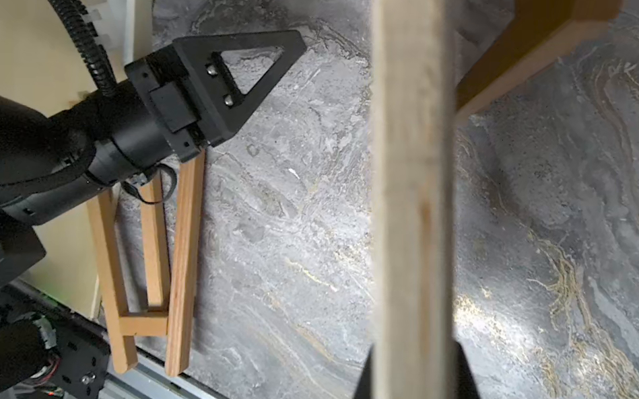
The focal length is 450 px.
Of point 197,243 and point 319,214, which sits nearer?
point 319,214

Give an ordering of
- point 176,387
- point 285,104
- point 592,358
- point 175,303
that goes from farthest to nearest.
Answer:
point 176,387 → point 175,303 → point 285,104 → point 592,358

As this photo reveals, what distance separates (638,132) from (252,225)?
0.368 meters

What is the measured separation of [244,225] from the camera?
1.642 feet

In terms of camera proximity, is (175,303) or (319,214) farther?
(175,303)

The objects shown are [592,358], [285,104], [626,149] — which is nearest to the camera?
[626,149]

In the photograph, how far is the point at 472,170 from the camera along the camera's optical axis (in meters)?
0.374

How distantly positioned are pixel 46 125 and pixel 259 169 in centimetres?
19.0

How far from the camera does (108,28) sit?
12.62 inches

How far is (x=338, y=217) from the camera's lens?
0.446 meters

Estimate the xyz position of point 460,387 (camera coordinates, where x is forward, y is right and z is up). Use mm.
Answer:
(77, 24, -29)

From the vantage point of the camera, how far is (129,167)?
0.346 m

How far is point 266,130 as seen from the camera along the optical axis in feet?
1.533

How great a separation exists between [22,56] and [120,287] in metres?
0.280

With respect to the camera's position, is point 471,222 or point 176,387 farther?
point 176,387

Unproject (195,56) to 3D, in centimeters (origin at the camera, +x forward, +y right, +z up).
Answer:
(31.3, -7.8, 8.9)

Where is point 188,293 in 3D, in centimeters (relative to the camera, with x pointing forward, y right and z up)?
(52.7, -12.4, -8.3)

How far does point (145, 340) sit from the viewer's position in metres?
0.585

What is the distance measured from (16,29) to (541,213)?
2.030 ft

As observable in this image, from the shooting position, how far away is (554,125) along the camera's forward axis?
333mm

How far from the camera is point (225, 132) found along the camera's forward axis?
317mm

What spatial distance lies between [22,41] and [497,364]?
0.618 m

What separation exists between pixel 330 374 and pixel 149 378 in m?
0.223
